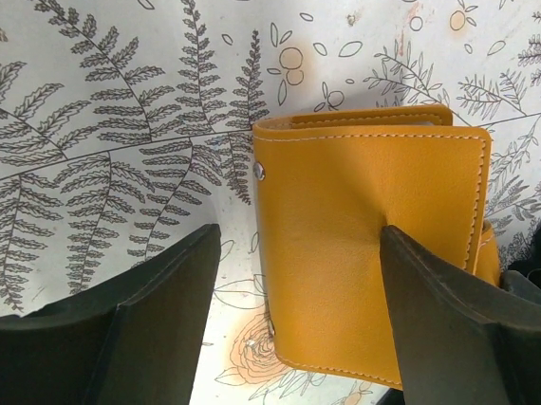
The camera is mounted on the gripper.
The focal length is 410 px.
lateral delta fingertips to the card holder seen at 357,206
2.0 cm to the right.
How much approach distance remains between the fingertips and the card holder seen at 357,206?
0.6 cm.
